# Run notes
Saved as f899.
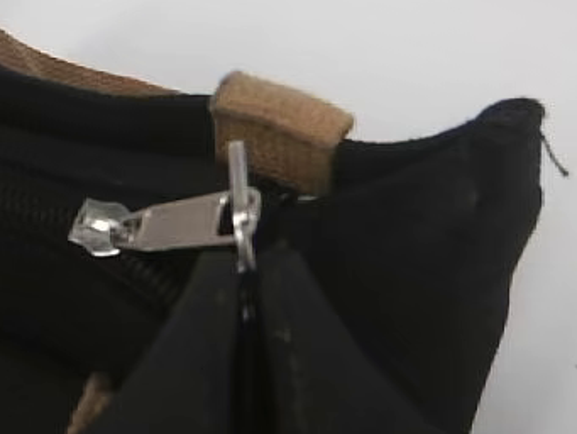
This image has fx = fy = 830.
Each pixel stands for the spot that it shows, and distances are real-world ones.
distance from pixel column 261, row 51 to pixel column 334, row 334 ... 28 centimetres
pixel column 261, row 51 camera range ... 36 centimetres
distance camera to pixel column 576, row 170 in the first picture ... 33 centimetres
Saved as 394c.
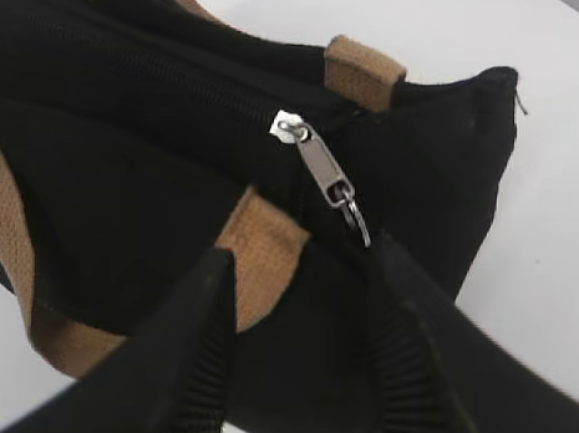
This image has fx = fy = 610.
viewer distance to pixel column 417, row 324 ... 9 centimetres
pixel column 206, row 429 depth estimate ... 9 centimetres
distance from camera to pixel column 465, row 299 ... 34 centimetres
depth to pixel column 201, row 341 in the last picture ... 9 centimetres
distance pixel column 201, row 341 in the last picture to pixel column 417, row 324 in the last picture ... 3 centimetres
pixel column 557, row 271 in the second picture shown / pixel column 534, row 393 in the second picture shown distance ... 30 centimetres
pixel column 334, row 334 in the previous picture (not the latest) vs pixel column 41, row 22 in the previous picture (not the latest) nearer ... pixel column 334, row 334 in the previous picture (not the latest)
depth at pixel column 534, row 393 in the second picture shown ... 7 centimetres
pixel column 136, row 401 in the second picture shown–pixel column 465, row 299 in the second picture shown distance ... 29 centimetres
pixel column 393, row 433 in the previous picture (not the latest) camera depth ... 8 centimetres
